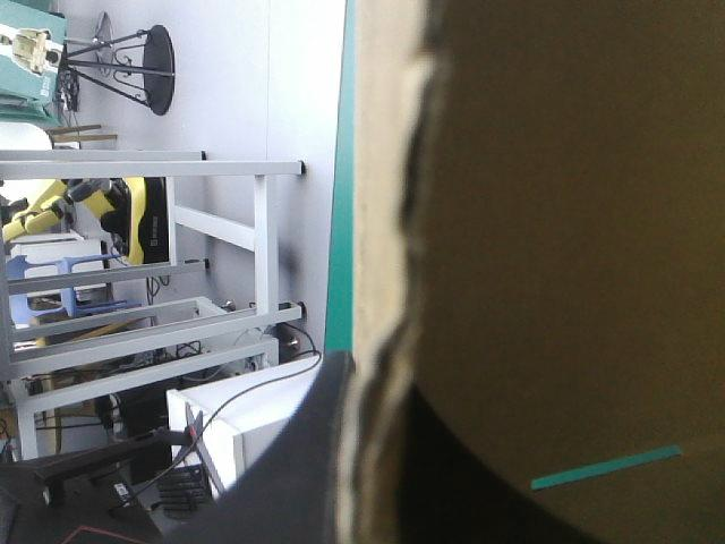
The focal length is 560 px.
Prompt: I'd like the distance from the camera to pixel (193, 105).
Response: Approximately 3.06m.

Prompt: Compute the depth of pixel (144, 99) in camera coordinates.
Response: Approximately 3.52m.

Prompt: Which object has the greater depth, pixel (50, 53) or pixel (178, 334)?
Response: Pixel (50, 53).

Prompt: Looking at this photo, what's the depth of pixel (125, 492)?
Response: Approximately 1.42m.

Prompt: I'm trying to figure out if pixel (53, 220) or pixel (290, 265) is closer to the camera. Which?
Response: Pixel (290, 265).

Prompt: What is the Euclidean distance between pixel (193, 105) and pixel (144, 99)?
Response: Approximately 0.66m.

